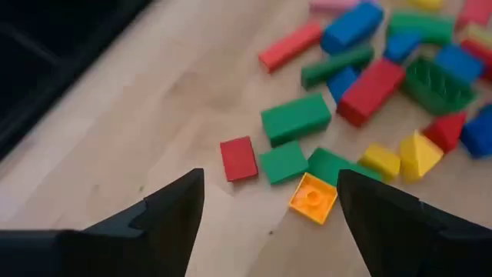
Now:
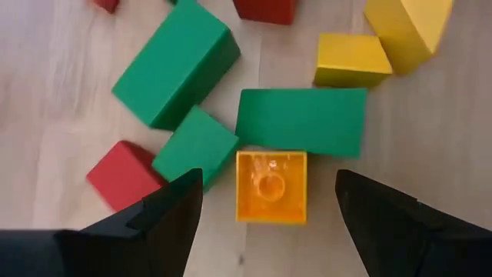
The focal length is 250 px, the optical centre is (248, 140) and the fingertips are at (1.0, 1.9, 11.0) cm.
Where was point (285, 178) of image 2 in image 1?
[322, 197]
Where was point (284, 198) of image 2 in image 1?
[317, 206]
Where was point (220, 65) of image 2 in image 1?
[315, 129]
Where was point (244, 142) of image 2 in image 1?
[307, 171]
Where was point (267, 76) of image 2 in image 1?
[336, 146]
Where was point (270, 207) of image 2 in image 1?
[308, 207]
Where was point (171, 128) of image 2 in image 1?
[274, 145]
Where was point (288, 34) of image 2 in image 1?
[357, 132]
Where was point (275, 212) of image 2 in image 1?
[309, 211]
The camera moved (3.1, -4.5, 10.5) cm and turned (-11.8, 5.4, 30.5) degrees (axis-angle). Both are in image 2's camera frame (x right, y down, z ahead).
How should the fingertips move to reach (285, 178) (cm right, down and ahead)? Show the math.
Match in image 1: (322, 197)
Lens distortion: small
With the camera's turn undone = (322, 197) rotated by (11.8, -5.4, -30.5) degrees = (302, 109)
Parallax in y = 109 - 178 = -69 px
Pixels from centre = 109 - 140 = -31 px
Depth = (focal length * move down - pixels from centre * move ahead) / parallax = (250 * (-4.5) - (-31) * 10.5) / (-69) = (-1125 - (-325.5)) / (-69) = -799.5 / (-69) = 11.6 cm
Right of the camera = (x - centre x) * depth / focal length = (285 - 248) * 11.6 / 250 = 1.7 cm
Down from the camera = (y - centre y) * depth / focal length = (178 - 140) * 11.6 / 250 = 1.8 cm
From the fingertips = (right, down, depth) - fingertips = (1.7, 1.8, 11.6) - (1.0, 1.9, 11.0) = (0.7, -0.1, 0.6) cm
Would closing now pinch that exact spot? maybe
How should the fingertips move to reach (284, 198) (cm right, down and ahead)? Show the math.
Match in image 1: (317, 206)
Lens distortion: small
With the camera's turn undone = (317, 206) rotated by (11.8, -5.4, -30.5) degrees = (302, 119)
Parallax in y = 119 - 198 = -79 px
Pixels from centre = 119 - 140 = -21 px
Depth = (focal length * move down - pixels from centre * move ahead) / parallax = (250 * (-4.5) - (-21) * 10.5) / (-79) = (-1125 - (-220.5)) / (-79) = -904.5 / (-79) = 11.4 cm
Right of the camera = (x - centre x) * depth / focal length = (284 - 248) * 11.4 / 250 = 1.6 cm
Down from the camera = (y - centre y) * depth / focal length = (198 - 140) * 11.4 / 250 = 2.6 cm
From the fingertips = (right, down, depth) - fingertips = (1.6, 2.6, 11.4) - (1.0, 1.9, 11.0) = (0.6, 0.7, 0.4) cm
Would closing now pinch that exact spot? yes
